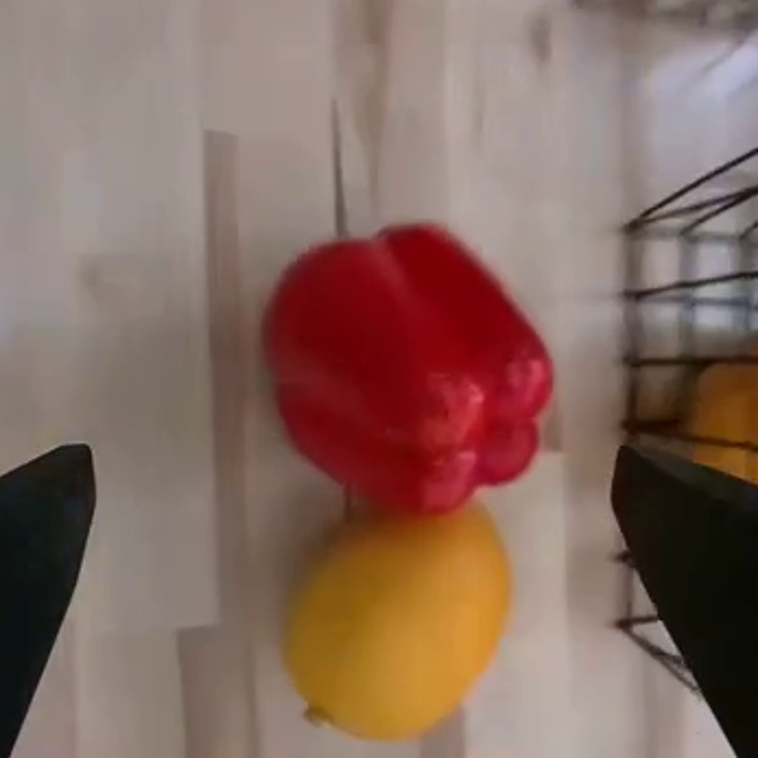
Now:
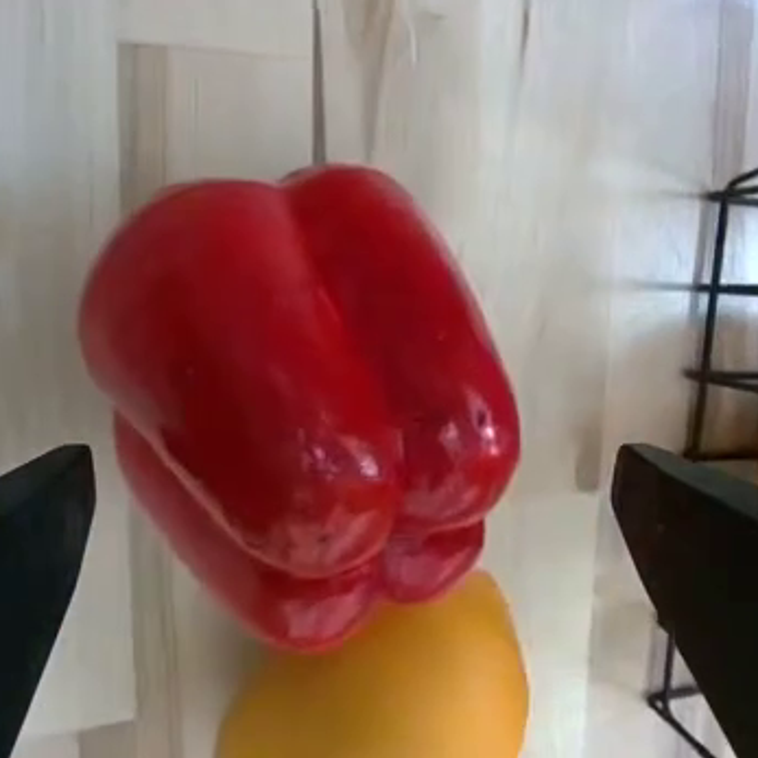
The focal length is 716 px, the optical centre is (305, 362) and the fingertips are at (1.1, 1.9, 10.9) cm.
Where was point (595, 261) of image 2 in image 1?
[545, 283]
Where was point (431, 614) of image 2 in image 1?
[450, 529]
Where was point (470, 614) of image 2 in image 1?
[471, 539]
